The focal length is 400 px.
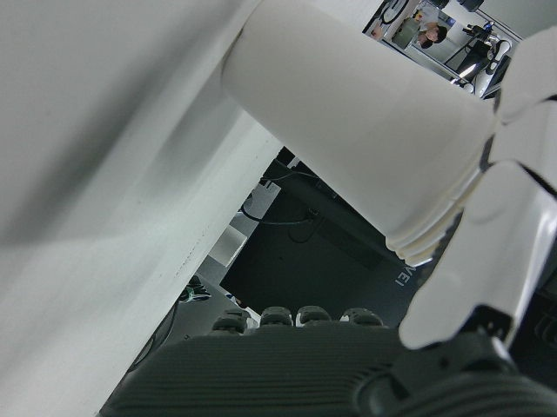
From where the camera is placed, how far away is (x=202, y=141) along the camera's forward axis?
0.208m

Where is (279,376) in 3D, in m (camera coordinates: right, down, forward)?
(0.000, 0.035, 0.086)

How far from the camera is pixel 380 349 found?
3.59 inches

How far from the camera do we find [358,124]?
14.8cm

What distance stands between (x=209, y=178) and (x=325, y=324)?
0.601 feet

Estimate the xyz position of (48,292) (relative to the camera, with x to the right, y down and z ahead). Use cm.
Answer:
(-8.9, 3.1, 15.5)

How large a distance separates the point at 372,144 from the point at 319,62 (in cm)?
3.7

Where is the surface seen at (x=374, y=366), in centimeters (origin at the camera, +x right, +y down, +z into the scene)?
(2.1, 3.4, 8.7)

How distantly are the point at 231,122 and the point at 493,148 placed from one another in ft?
0.560

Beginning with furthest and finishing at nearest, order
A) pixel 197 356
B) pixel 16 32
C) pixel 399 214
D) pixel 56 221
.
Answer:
pixel 399 214 → pixel 56 221 → pixel 197 356 → pixel 16 32

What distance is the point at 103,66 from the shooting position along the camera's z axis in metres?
0.100

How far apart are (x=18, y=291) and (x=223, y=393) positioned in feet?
0.298

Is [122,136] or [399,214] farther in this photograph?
[399,214]

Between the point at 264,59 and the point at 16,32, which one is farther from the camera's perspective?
the point at 264,59

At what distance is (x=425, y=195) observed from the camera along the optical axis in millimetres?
145

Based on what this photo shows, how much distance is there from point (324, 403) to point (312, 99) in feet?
0.359

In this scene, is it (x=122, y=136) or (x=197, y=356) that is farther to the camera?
(x=122, y=136)

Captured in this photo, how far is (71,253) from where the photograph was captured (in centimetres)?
15.2

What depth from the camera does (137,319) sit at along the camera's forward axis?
36.6 centimetres

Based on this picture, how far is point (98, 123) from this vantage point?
0.114 meters

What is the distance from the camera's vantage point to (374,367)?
8.7 centimetres

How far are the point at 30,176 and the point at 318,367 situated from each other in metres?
0.084

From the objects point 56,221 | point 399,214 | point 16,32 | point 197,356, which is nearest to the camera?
point 16,32
